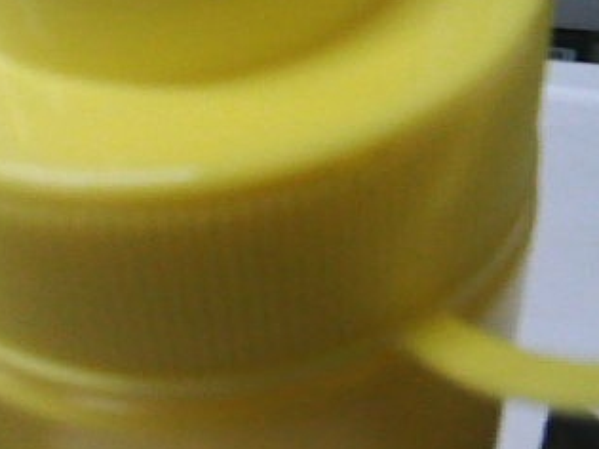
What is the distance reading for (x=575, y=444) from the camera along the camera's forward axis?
107 mm

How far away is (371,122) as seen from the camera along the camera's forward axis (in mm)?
64

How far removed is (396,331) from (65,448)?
0.030 meters

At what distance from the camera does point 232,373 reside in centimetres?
7.2

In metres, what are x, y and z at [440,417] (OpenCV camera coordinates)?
(0.013, 0.018, 0.089)

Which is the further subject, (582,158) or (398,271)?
(582,158)

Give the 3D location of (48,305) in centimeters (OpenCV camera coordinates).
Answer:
(-1.8, 0.6, 6.7)

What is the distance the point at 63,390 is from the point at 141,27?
29mm

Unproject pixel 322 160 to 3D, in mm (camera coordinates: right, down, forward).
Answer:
(1, -4, 62)

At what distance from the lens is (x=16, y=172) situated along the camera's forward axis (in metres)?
0.061

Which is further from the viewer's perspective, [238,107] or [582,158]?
[582,158]

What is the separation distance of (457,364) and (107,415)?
30 millimetres

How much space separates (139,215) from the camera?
6.1cm

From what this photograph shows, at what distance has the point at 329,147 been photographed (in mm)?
62

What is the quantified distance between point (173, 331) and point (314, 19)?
0.025 metres

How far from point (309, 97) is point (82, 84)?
0.053ft

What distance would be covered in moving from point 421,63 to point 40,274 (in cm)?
3.1

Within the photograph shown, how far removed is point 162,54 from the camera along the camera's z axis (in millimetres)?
65

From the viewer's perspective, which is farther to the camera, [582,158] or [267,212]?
[582,158]

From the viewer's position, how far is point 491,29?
0.233 feet

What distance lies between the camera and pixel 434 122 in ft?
0.215
